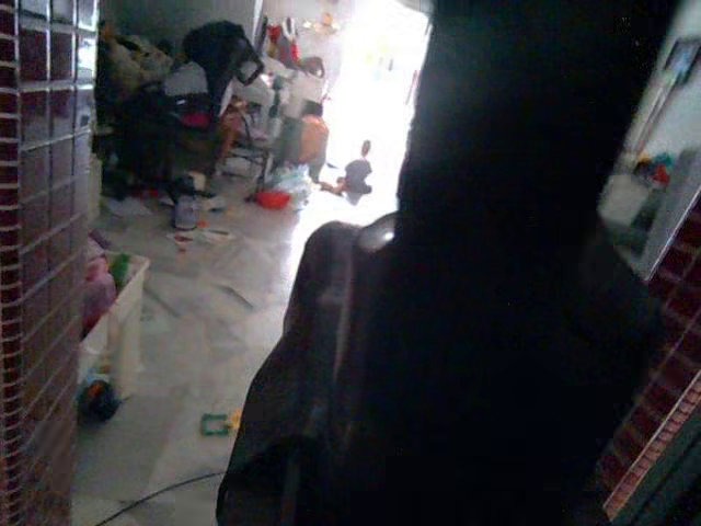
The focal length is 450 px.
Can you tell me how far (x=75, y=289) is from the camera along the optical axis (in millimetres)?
598

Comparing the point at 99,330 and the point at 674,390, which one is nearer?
the point at 674,390

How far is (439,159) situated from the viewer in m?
0.058

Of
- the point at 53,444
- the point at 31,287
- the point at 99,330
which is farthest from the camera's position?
the point at 99,330

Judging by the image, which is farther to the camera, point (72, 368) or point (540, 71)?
point (72, 368)

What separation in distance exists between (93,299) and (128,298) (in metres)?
0.190

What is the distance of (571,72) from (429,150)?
0.062 ft

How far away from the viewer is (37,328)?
0.502 m

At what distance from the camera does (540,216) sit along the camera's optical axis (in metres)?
0.056

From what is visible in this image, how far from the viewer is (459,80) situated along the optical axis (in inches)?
2.16

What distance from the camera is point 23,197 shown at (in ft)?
1.380

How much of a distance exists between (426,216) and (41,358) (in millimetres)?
617

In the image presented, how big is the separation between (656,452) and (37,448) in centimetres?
89.7

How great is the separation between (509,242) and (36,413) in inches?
26.22

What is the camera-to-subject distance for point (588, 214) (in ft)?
0.183

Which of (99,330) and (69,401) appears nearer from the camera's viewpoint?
(69,401)

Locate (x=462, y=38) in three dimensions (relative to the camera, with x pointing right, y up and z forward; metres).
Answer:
(0.013, 0.027, 0.054)

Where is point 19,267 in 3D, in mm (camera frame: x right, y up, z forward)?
(-329, -7, 439)

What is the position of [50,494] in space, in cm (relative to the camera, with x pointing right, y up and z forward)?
(-44.8, -34.7, 66.2)

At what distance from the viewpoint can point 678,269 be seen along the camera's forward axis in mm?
726

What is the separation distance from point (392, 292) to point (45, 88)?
0.501m

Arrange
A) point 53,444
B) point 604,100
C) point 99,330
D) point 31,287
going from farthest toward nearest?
point 99,330, point 53,444, point 31,287, point 604,100

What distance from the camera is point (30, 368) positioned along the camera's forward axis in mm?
505
